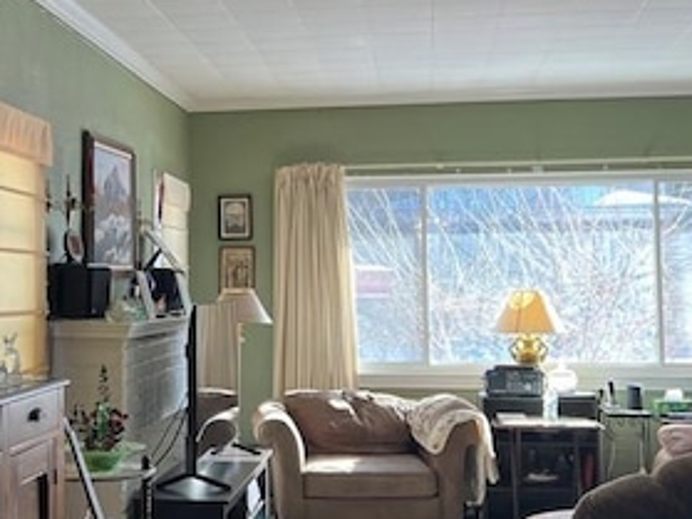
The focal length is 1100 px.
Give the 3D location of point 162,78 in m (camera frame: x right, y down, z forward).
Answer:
(-1.12, -1.11, 6.64)

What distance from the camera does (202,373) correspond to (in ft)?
22.7

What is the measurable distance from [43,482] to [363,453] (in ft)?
11.7

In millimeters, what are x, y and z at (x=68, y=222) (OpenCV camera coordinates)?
(-1243, -165, 4831)

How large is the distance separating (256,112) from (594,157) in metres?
2.29

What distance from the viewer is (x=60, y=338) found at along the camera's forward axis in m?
4.43

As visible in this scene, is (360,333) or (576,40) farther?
(360,333)

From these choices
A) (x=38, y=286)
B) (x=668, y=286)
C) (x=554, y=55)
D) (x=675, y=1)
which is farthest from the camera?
(x=668, y=286)

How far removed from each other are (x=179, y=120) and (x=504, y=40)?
8.13 ft

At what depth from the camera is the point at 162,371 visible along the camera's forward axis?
16.8 feet

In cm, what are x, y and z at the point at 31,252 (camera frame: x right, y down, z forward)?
(-127, -3, 433)

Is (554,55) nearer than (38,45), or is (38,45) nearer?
(38,45)

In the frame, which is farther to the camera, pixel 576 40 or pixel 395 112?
pixel 395 112

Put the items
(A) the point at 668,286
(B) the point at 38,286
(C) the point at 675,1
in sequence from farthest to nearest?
(A) the point at 668,286, (C) the point at 675,1, (B) the point at 38,286

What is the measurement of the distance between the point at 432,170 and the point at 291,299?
1.31m

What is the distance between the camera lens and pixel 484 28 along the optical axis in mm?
5622

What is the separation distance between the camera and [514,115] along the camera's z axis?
7.61 meters

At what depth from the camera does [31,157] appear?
428 cm

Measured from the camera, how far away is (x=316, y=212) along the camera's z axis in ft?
24.7

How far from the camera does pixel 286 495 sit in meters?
6.03

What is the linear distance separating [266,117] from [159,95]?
1.06m

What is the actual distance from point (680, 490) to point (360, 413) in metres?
4.19

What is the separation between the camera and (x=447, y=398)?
252 inches
